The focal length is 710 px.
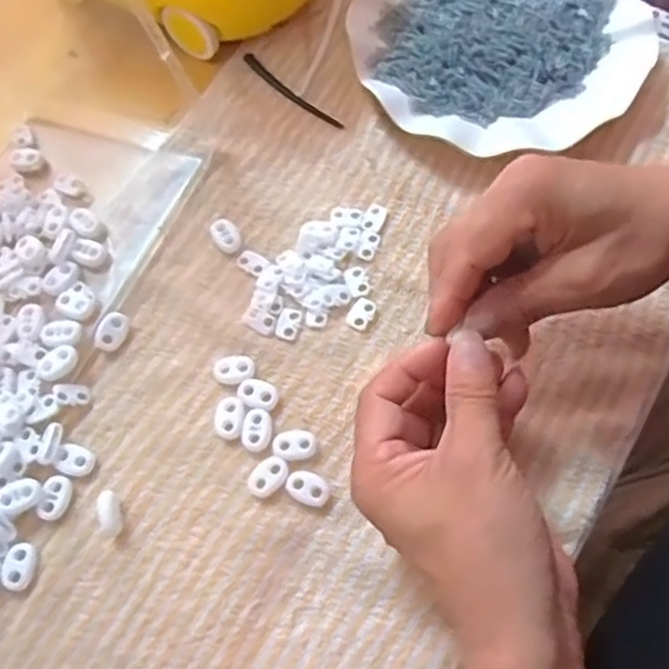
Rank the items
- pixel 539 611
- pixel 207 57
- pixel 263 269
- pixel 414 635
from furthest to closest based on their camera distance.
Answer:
pixel 207 57, pixel 263 269, pixel 414 635, pixel 539 611

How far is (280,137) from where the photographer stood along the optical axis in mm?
453

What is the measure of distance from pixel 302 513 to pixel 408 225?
17.7 centimetres

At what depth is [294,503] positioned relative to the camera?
1.198ft

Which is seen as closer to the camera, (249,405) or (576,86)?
(249,405)

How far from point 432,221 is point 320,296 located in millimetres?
82

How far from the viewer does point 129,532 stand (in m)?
0.368

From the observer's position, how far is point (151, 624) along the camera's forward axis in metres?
0.350

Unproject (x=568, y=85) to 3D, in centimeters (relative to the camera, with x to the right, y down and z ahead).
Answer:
(14.6, -15.5, 43.5)

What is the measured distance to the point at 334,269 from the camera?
41.0 cm

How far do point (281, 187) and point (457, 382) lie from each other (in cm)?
19.3

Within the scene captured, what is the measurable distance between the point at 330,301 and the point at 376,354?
0.041 m

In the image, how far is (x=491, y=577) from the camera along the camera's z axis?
0.263 metres

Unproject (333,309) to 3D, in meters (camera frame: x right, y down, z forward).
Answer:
(0.000, -0.014, 0.402)

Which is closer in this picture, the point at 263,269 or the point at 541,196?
the point at 541,196

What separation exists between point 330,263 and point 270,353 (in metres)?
0.063

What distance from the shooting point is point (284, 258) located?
1.359 feet

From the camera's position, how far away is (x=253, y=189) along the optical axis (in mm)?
441

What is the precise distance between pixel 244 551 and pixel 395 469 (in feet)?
0.344

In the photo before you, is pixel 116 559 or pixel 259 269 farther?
pixel 259 269

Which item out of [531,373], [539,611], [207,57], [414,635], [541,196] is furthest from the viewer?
[207,57]

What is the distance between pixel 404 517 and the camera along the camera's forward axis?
286 millimetres

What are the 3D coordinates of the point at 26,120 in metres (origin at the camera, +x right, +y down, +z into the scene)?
(-0.201, -0.140, 0.483)
